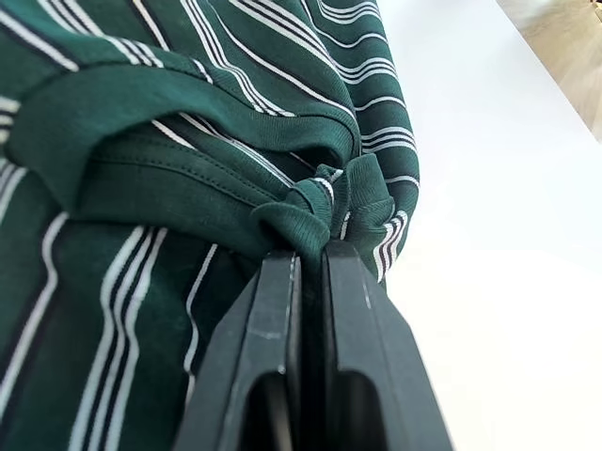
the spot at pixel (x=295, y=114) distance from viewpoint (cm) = 11.0
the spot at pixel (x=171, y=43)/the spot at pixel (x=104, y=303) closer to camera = spot at pixel (x=104, y=303)
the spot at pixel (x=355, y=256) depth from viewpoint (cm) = 7.1
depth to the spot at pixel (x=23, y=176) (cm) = 6.4
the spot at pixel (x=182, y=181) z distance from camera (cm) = 7.6
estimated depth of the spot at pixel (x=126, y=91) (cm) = 6.5
